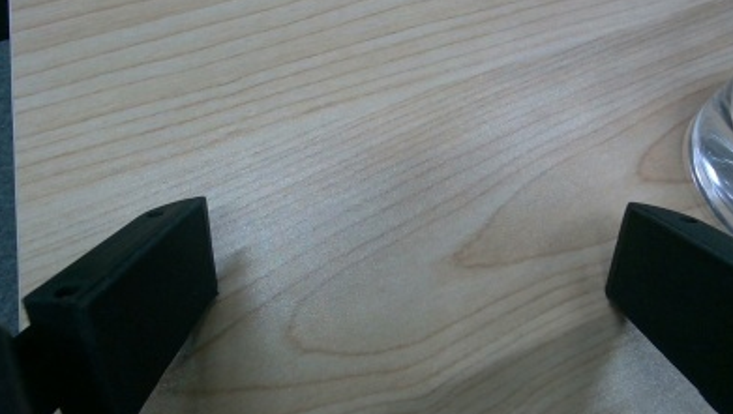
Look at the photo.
[INFO] the surface at column 542, row 396 observed depth: 91 mm.
[INFO] the surface at column 587, row 38 observed depth: 132 mm.
[INFO] the surface at column 255, row 152 observed depth: 117 mm.
[INFO] the surface at column 538, row 221 observed depth: 108 mm.
[INFO] the surface at column 668, row 6 observed depth: 136 mm.
